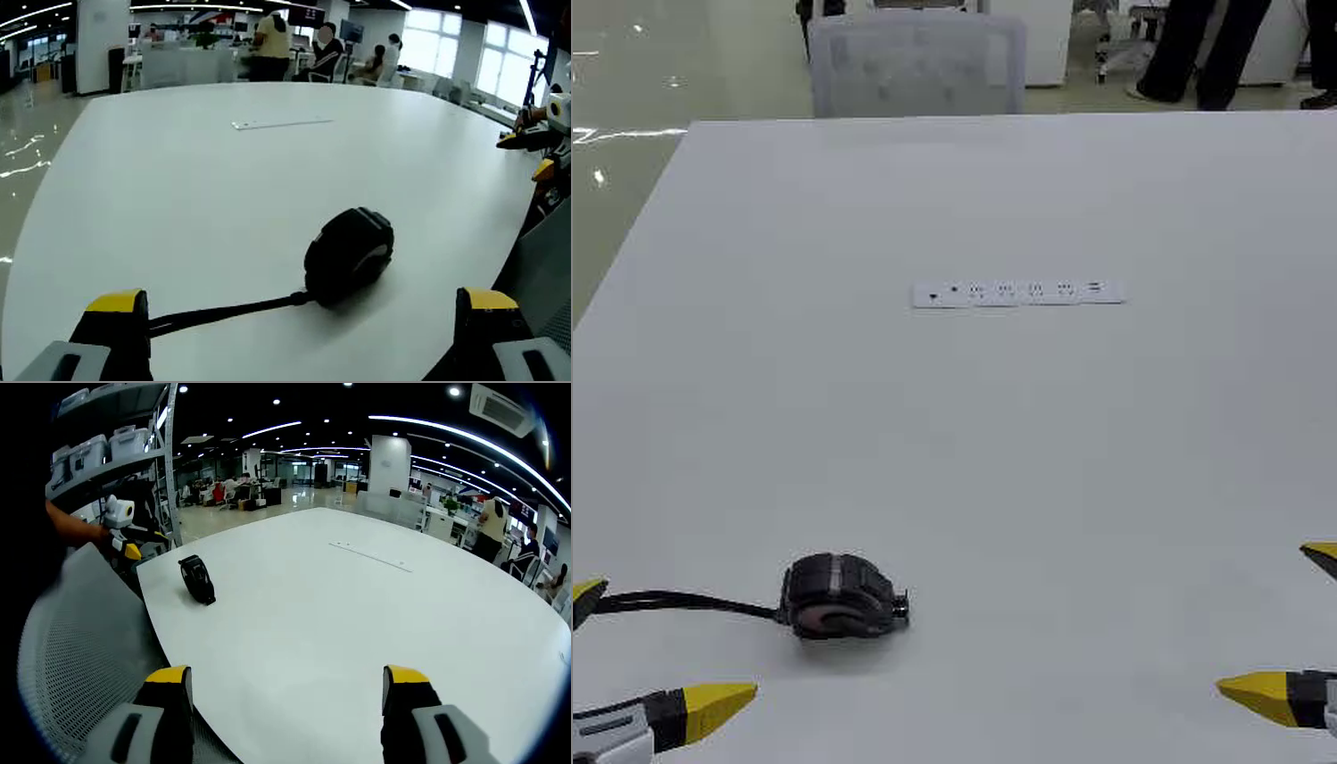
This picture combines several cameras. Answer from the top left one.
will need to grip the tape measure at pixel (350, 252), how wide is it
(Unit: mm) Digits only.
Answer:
89
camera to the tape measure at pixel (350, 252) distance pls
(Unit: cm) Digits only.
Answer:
20.3
